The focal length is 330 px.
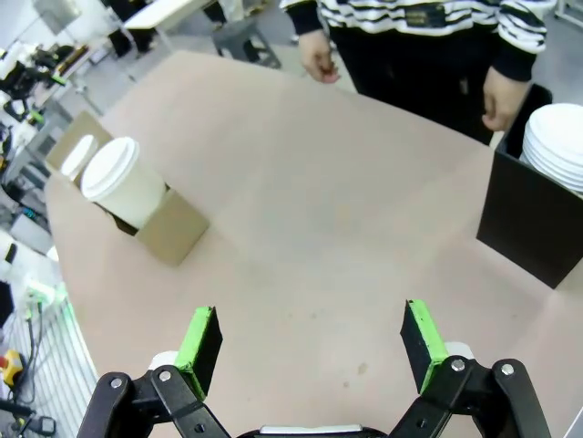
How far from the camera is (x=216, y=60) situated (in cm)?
76.0

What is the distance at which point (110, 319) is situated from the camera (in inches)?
17.74

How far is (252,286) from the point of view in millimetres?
395

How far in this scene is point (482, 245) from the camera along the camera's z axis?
1.052 ft

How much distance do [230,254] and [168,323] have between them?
12.8cm

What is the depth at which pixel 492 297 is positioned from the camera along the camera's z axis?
0.290 meters

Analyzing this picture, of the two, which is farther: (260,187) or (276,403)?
(260,187)

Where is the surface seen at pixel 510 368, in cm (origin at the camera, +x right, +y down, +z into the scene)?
(7.1, 4.6, 8.5)

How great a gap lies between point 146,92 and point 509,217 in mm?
906

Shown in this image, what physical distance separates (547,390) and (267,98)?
61.2 cm

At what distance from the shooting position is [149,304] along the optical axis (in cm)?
43.8

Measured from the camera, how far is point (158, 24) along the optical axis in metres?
1.369

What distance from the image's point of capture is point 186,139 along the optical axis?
61.1 centimetres

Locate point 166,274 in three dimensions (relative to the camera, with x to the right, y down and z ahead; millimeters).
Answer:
(-181, 69, 455)

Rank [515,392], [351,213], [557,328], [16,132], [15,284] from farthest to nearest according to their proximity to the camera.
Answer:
[16,132], [15,284], [351,213], [557,328], [515,392]

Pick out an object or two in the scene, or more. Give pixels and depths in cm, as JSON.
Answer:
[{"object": "carrier", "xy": [159, 229], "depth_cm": 41.1}, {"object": "black box", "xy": [528, 229], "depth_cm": 24.3}]

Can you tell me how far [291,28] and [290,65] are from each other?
0.675m

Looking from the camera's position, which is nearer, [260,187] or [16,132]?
[260,187]
